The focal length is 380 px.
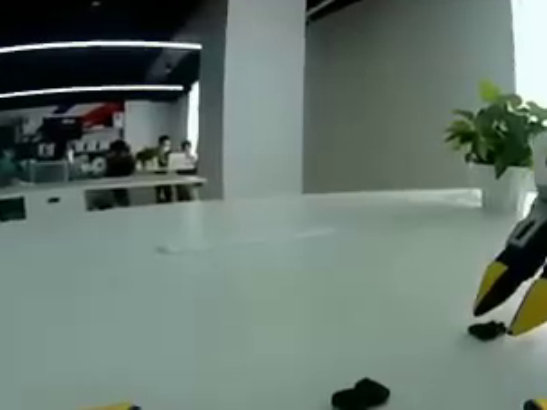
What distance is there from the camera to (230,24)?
3.351 m

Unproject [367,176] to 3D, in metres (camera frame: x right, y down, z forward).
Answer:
(0.906, -0.286, 3.631)

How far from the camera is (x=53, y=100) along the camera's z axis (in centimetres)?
494.8

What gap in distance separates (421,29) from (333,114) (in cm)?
141.1

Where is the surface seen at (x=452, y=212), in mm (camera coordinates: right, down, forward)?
(440, 14, 873)

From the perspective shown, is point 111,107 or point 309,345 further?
point 111,107

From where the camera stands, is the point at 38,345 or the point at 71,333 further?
the point at 71,333

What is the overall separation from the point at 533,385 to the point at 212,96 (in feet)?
12.363

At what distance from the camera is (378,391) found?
19.1 cm

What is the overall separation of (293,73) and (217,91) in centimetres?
80.1

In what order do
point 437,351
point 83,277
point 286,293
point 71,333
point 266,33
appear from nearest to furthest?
point 437,351, point 71,333, point 286,293, point 83,277, point 266,33

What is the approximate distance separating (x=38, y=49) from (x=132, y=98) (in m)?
1.715

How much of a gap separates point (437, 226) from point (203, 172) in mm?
3416

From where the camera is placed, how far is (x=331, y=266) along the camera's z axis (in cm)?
45.7

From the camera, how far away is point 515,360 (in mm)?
209

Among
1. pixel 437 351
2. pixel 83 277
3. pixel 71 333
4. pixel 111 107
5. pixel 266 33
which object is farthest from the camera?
pixel 111 107

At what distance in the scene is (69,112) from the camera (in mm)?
4966

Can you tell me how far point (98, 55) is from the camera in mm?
5011

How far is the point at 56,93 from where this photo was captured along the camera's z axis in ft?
16.259

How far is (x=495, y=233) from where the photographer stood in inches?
24.80

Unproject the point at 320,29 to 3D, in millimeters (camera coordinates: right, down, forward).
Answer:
(496, -2047, 4105)

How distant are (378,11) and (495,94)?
110.75 inches

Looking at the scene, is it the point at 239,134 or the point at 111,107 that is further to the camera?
the point at 111,107
